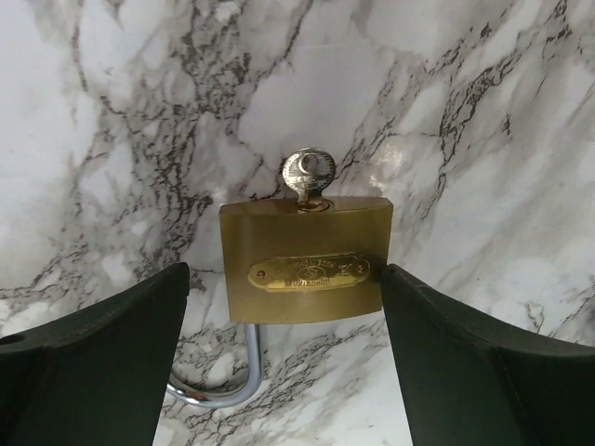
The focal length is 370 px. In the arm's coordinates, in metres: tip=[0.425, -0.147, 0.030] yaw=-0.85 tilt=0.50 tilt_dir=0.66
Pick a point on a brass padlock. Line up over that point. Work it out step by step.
Brass padlock: at (304, 257)
Where the gripper would land: (284, 273)
Error right in the picture ≈ 0.008 m
Error up in the picture ≈ 0.010 m
Picture right, in the arm's axes = (cos(yaw), sin(yaw)) = (cos(-0.85), sin(-0.85)) = (0.660, -0.751)
Picture up, in the arm's axes = (-sin(yaw), cos(yaw)) = (0.751, 0.660)
Move = error right · picture right + error up · picture up = 0.008 · (0.660, -0.751) + 0.010 · (0.751, 0.660) = (0.013, 0.001) m
New position = tip + move = (0.425, -0.147) + (0.013, 0.001) = (0.438, -0.146) m
Distance to move = √(0.013² + 0.001²) = 0.013 m
Lined up before moving (within 0.02 m)? 0.013 < 0.02, so yes
